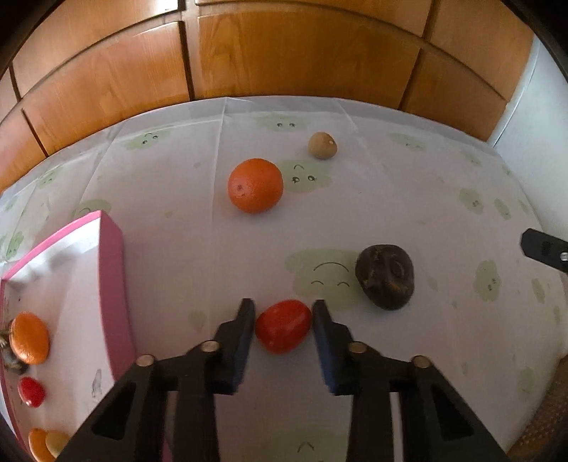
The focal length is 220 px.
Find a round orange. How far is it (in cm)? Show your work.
Location: (255, 185)
Edges: (227, 192), (282, 179)
Apparent size = √((282 − 227)² + (192 − 179)²) = 57 px
Actual size ≈ 3.8 cm
Distance = focal length × actual size ÷ apparent size = 220 × 3.8 ÷ 57 = 14.7 cm
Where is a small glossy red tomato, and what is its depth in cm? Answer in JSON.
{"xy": [283, 331], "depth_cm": 10.0}
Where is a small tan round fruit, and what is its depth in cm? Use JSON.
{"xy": [322, 145], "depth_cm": 18.3}
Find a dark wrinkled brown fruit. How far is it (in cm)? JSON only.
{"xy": [385, 281], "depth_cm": 11.4}
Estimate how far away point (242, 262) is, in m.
0.139
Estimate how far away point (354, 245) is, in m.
0.152
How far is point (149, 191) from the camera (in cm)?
16.2
